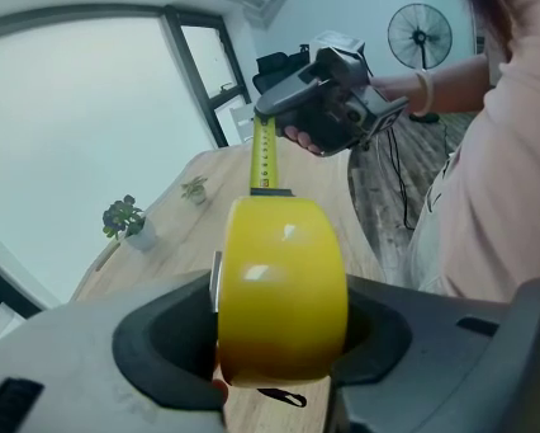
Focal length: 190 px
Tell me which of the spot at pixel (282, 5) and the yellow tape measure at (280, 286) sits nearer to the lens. yellow tape measure at (280, 286)
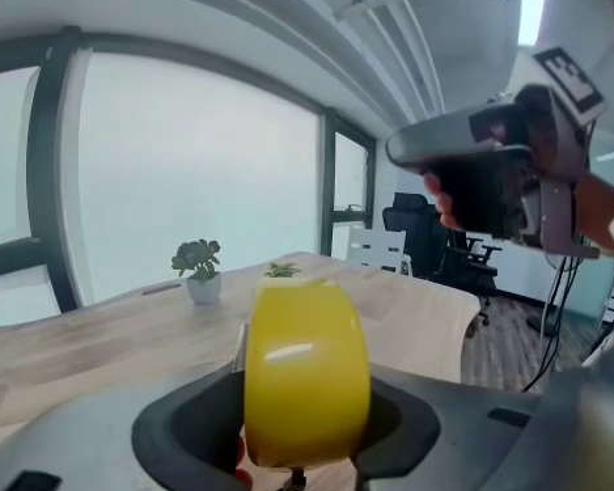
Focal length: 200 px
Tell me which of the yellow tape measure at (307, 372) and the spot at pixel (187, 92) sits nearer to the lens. yellow tape measure at (307, 372)
